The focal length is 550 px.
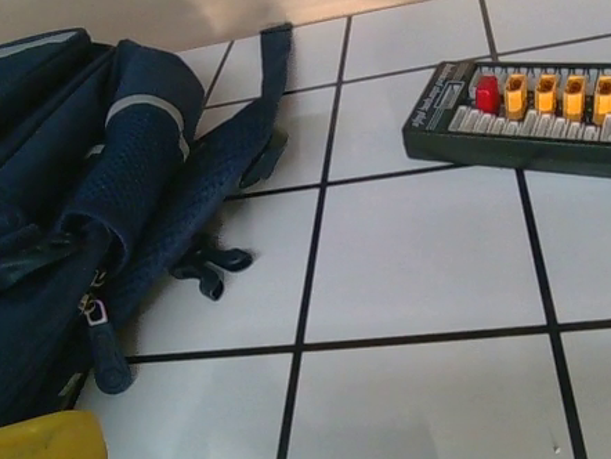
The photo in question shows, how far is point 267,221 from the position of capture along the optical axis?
28.6 centimetres

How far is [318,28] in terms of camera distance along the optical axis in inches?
16.87

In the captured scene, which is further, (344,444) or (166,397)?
(166,397)

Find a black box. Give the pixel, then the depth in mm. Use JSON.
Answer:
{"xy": [564, 122], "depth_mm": 246}

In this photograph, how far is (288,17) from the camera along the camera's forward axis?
0.439m

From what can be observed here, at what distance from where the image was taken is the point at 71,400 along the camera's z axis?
9.53 inches

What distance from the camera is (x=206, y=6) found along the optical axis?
0.445 metres

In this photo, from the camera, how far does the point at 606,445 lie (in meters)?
0.162

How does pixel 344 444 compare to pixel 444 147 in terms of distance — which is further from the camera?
pixel 444 147

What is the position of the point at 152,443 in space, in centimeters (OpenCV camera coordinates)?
(-5.9, 8.3, 21.6)

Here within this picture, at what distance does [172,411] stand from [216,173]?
109mm

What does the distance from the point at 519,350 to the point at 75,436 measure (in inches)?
6.11

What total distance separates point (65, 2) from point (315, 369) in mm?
399

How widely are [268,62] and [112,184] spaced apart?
0.205 metres

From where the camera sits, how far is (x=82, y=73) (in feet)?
1.081

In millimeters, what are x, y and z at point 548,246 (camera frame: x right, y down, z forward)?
(102, 7, 220)

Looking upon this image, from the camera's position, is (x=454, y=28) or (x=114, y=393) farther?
(x=454, y=28)

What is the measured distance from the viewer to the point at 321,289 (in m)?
0.243
